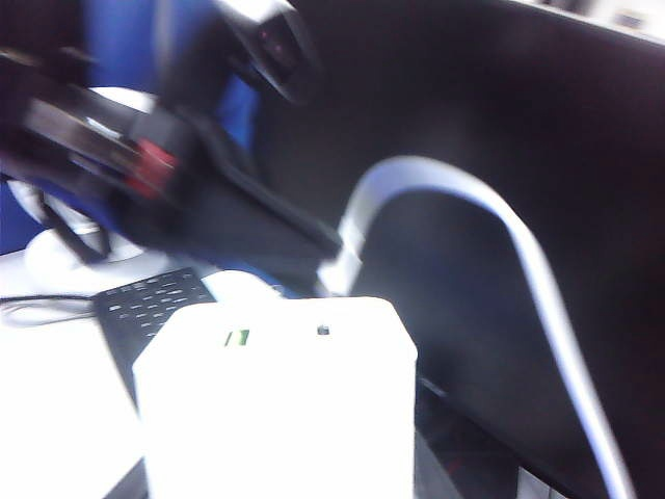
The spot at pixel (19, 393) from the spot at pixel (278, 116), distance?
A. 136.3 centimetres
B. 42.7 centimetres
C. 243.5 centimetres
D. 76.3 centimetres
B
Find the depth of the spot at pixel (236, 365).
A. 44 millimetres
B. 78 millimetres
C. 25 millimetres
B
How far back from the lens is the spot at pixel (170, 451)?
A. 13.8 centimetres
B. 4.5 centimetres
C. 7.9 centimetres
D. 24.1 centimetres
C
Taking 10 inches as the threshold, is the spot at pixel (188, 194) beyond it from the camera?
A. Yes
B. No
B
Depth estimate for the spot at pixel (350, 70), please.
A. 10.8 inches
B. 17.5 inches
B
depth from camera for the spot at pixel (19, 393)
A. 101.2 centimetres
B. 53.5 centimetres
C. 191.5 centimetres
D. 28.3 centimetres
B
